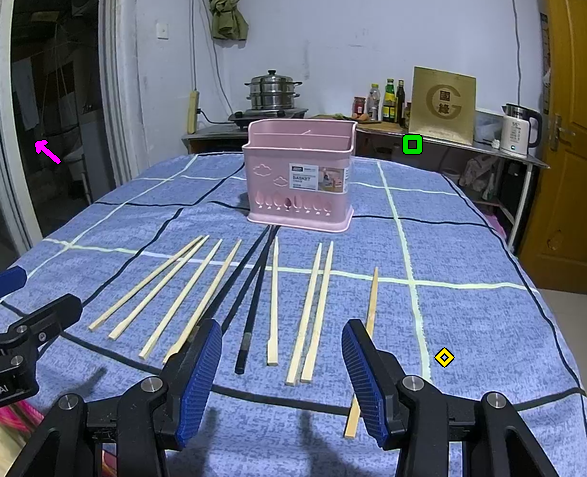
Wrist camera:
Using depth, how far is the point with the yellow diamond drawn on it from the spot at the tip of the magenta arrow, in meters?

3.78

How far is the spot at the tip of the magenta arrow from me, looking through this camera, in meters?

2.22

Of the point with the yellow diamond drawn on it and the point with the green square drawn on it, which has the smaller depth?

point with the yellow diamond drawn on it

